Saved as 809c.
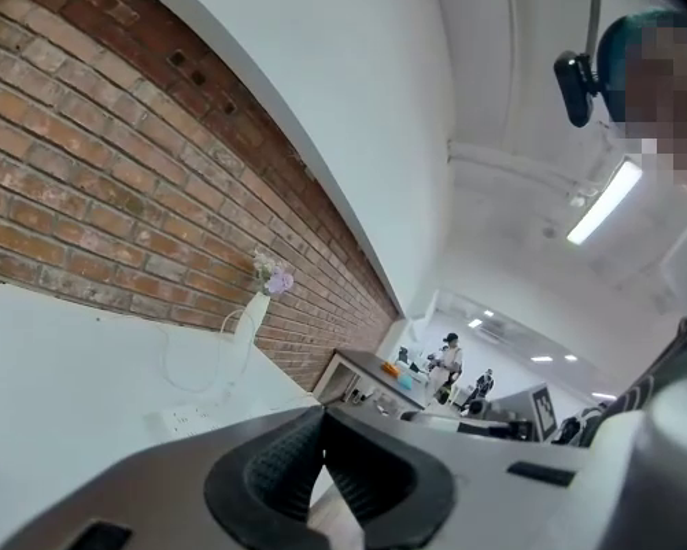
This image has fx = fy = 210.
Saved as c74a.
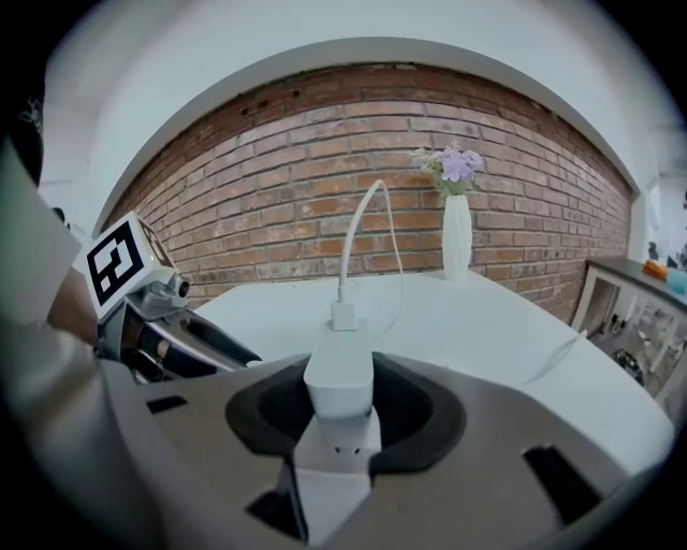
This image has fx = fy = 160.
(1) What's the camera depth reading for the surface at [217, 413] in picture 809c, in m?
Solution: 0.30
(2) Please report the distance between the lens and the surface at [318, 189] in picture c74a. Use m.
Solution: 0.44
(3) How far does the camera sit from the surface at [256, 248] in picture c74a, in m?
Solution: 0.51
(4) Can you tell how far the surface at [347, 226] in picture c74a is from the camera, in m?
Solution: 0.46
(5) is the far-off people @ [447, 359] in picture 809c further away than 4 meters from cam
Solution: no
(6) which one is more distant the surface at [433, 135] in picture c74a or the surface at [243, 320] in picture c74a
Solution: surface at [433, 135] in picture c74a
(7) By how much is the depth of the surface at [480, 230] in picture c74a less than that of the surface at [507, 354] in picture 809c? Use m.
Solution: 4.47
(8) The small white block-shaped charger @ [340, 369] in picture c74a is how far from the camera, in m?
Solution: 0.08
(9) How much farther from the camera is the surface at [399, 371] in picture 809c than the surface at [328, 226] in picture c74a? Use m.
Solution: 1.39
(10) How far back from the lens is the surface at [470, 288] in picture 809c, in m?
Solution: 2.93
